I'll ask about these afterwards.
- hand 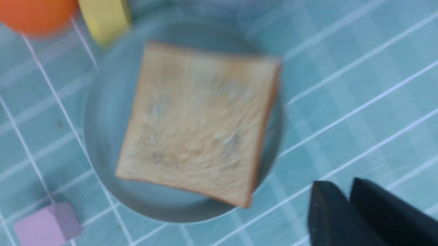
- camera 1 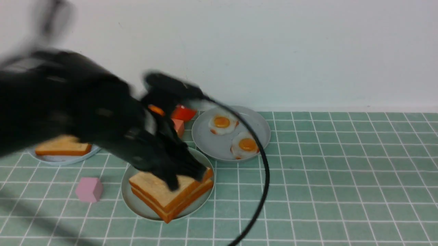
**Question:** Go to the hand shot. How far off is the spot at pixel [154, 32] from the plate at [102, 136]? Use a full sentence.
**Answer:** The vector from the plate at [102, 136] to the spot at pixel [154, 32] has a length of 10.5 cm.

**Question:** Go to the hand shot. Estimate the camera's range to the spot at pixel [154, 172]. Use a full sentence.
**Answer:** The scene depth at the spot at pixel [154, 172] is 23.9 cm.

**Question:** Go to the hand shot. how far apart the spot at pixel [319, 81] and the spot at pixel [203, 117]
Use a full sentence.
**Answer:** Between the spot at pixel [319, 81] and the spot at pixel [203, 117], the distance is 12.5 cm.

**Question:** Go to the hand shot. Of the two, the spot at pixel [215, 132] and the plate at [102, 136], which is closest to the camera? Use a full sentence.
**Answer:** Comparing the spot at pixel [215, 132] and the plate at [102, 136], the smaller distance from the camera belongs to the spot at pixel [215, 132].

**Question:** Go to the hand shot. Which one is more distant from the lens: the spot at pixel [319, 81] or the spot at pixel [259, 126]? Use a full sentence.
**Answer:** Ranking the spot at pixel [319, 81] and the spot at pixel [259, 126] by depth, the farther comes out as the spot at pixel [319, 81].

